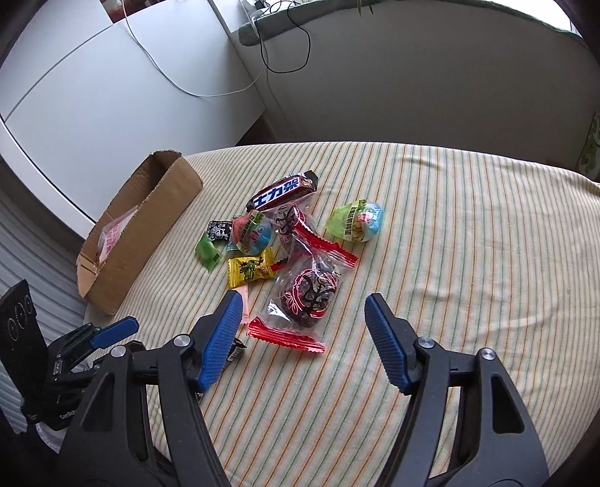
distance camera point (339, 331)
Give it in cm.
15.4

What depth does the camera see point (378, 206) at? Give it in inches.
7.0

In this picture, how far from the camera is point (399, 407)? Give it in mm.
108

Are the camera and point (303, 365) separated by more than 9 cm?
yep

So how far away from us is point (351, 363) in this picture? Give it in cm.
13.8

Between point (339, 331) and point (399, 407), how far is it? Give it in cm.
7.2

